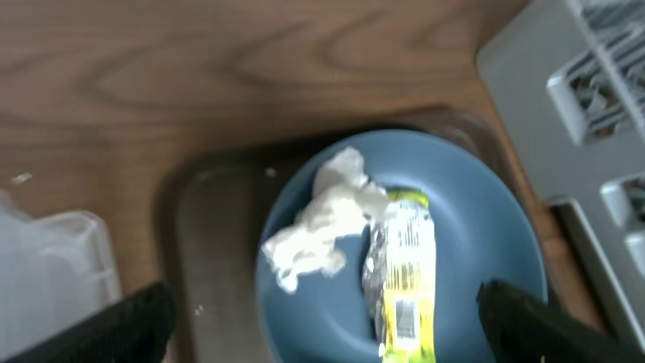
How much extra depth does the spot at [306, 58] have over the spot at [502, 346]? Answer: About 224 mm.
Ranking the spot at [392, 334] and the spot at [46, 15] by distance from the camera, which comes out farther? Answer: The spot at [46, 15].
depth of the spot at [298, 32] Answer: About 310 mm.
Estimate the camera's range to the spot at [62, 69]. Answer: About 262 mm.
what is distance between the spot at [392, 334] and the spot at [62, 69] Answer: About 326 mm.
please estimate depth for the spot at [4, 152] Answer: About 238 mm.
